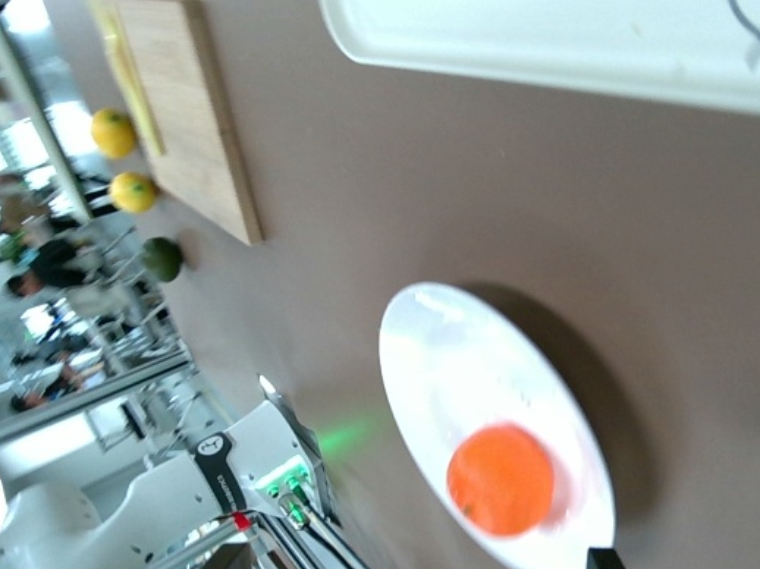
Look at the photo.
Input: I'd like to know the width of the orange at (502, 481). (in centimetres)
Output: about 6.6 cm
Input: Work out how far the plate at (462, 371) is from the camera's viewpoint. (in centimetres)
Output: about 40.6 cm
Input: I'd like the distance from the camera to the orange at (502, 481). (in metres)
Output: about 0.355 m
